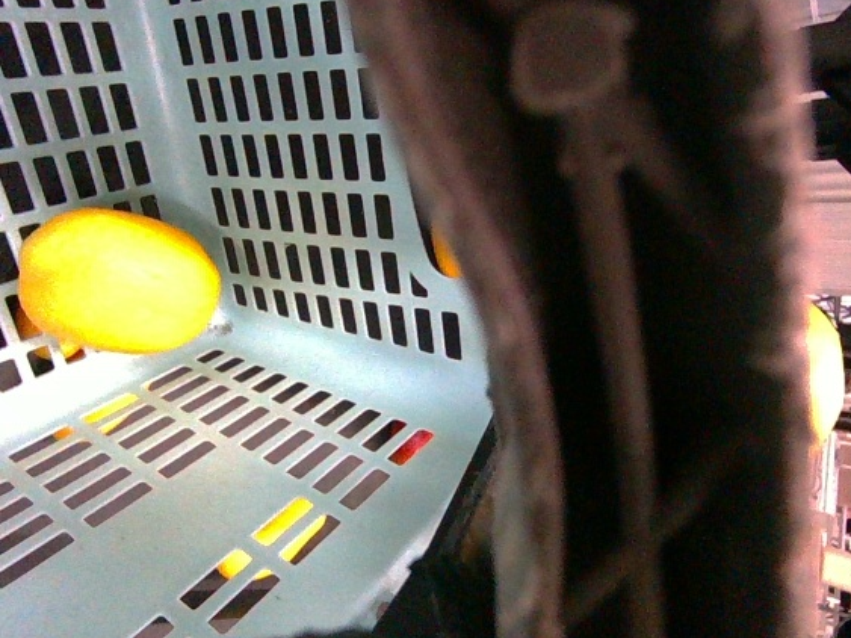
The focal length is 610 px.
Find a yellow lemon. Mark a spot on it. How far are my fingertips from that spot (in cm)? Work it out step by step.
Where the fingertips would meet: at (535, 411), depth ≈ 10.2 cm
Yellow lemon: at (114, 278), depth ≈ 25.1 cm
Ahead = object depth - fingertip depth = 25.1 - 10.2 = 14.9 cm
Right of the fingertips ≈ -16.3 cm
Down from the fingertips ≈ -2.4 cm
Distance = sqrt(ahead^2 + right^2 + down^2) = sqrt(14.9^2 + (-16.3)^2 + (-2.4)^2) = 22.2 cm
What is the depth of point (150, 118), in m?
0.294
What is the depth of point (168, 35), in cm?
28.1
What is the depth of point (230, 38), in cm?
26.8
